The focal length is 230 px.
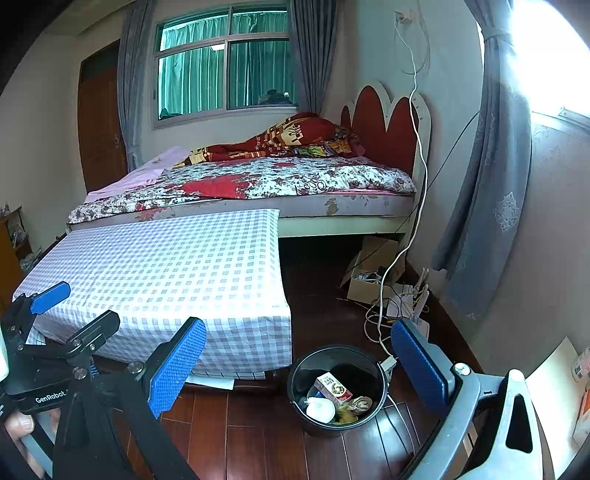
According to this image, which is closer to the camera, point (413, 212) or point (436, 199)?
point (436, 199)

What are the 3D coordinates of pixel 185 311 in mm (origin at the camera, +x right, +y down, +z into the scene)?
(-221, 112, 402)

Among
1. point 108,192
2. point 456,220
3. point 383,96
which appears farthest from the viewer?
point 383,96

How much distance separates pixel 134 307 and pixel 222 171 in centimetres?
94.3

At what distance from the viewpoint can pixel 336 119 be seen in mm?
1977

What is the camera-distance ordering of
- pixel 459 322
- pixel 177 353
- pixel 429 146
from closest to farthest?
1. pixel 177 353
2. pixel 459 322
3. pixel 429 146

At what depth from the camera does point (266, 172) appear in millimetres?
1048

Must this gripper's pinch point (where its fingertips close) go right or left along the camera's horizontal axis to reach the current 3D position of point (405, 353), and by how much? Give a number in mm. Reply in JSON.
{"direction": "right", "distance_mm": 52}

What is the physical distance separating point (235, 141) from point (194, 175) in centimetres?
116.8

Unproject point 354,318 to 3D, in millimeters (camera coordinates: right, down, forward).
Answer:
(251, 280, 947)

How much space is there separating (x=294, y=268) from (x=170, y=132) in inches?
78.47

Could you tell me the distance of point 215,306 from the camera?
41.7 centimetres

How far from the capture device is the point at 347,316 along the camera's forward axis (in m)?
0.96

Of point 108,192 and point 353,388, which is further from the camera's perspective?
point 108,192

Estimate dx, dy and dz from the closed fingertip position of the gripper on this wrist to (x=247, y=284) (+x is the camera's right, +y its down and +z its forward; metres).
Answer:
(-0.107, 0.027, 0.344)

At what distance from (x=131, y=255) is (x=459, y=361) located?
127.6 cm

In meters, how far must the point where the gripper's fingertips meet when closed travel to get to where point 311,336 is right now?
0.80

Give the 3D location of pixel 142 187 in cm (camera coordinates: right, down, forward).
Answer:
(-84.3, -36.6, 98.5)

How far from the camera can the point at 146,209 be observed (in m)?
0.85

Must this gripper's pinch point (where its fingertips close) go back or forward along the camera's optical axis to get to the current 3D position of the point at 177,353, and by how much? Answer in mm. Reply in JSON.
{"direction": "back", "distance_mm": 43}

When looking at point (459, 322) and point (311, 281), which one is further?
point (311, 281)

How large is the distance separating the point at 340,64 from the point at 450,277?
7.395 feet

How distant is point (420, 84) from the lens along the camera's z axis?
2.559ft

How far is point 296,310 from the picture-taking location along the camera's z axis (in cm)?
99.8

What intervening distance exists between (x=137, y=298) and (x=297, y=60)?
2.31 m

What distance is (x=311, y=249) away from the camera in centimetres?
142.6

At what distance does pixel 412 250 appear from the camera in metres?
1.12
